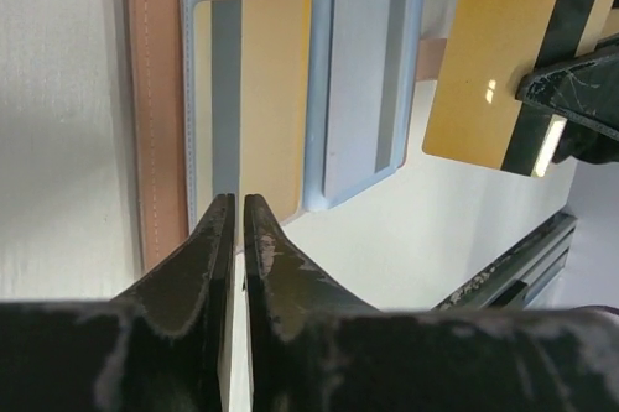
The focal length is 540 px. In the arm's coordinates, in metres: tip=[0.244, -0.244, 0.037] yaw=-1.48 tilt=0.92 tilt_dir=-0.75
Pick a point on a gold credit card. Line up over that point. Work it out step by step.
Gold credit card: pixel (528, 20)
Spot straight below the gripper: (187, 182)
Gap right in the picture ~ 0.140 m
Gap up in the picture ~ 0.041 m
Picture right, in the arm's axes = (cos(yaw), sin(yaw)) = (cos(-1.48), sin(-1.48)) = (0.091, -0.996)
Picture up, in the arm's axes = (-sin(yaw), cos(yaw)) = (0.996, 0.091)
Move = gap right * picture right + gap up * picture up = 0.140 * (0.091, -0.996) + 0.041 * (0.996, 0.091) = (0.054, -0.136) m
Target = tip + move = (0.244, -0.244) + (0.054, -0.136) = (0.298, -0.380) m
Length of the move = sqrt(0.054**2 + (-0.136)**2) = 0.146 m
Lined up before moving (within 0.02 m)? 0.146 >= 0.02, so no
